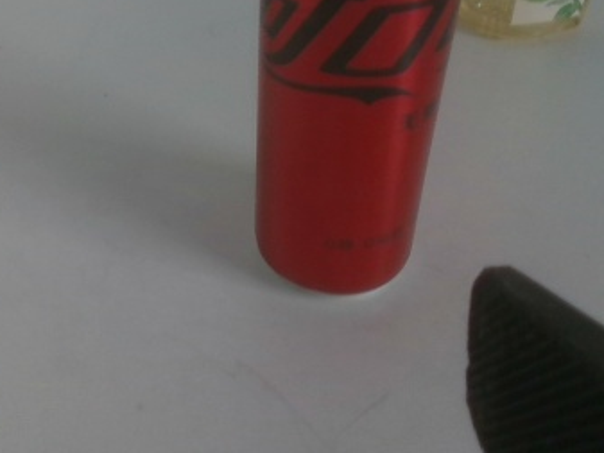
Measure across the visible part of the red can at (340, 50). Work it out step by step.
True size ≈ 5.1 cm
Endpoints: (261, 45), (449, 57)
Size in pixels = sqrt((449 - 261)^2 + (57 - 45)^2) = 188 px
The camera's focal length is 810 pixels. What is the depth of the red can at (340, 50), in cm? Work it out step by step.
Distance from the camera = focal length * true size / size in pixels = 810 * 5.1 / 188 = 22.0 cm
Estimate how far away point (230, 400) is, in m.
0.245
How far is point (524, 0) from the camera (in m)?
0.391
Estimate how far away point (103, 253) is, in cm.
29.6
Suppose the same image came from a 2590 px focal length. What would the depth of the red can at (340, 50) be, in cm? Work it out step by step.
Distance from the camera = focal length * true size / size in pixels = 2590 * 5.1 / 188 = 70.3 cm
